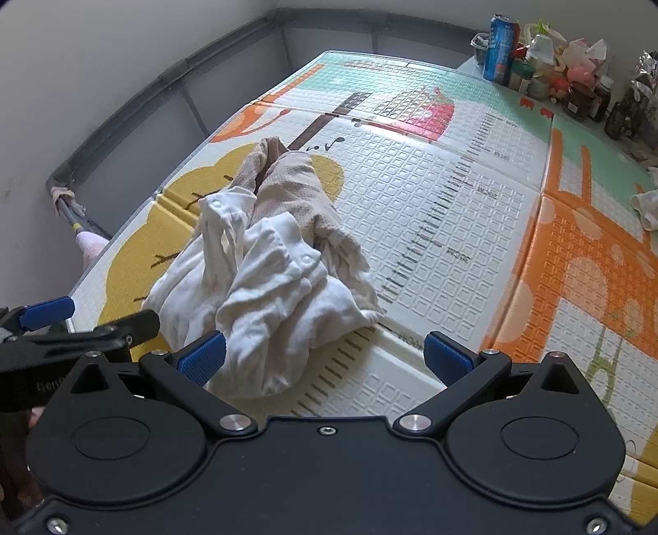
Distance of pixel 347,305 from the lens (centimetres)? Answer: 26.7 cm
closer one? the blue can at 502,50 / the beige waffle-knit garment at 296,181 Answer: The beige waffle-knit garment
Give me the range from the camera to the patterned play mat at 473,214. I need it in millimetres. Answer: 348 mm
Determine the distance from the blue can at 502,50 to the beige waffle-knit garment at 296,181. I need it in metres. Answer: 0.531 m
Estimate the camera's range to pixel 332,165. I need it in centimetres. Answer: 42.4 cm
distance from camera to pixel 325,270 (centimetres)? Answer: 28.1 cm
